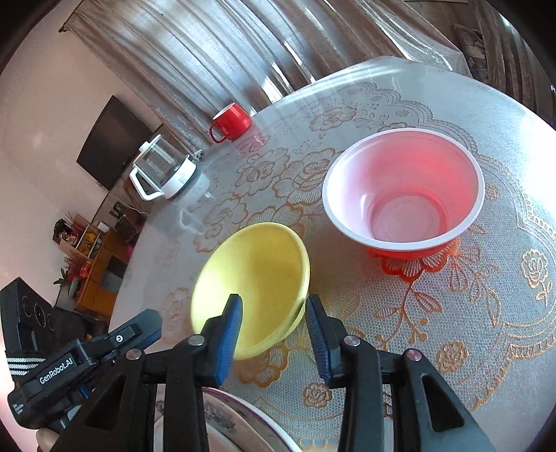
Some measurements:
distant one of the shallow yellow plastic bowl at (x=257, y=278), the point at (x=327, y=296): The shallow yellow plastic bowl at (x=257, y=278).
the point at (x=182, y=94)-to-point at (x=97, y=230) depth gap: 104.7 centimeters.
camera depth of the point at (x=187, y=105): 140.0 centimeters.
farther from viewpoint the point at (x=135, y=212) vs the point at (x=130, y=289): The point at (x=135, y=212).
